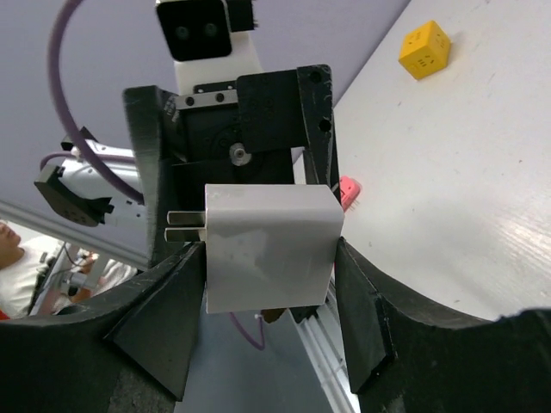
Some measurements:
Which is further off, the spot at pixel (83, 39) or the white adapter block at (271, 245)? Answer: the spot at pixel (83, 39)
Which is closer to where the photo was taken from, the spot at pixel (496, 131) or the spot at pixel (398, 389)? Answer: the spot at pixel (398, 389)
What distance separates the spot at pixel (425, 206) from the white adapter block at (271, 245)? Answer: 39.2 cm
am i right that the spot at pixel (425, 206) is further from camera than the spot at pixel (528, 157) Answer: yes
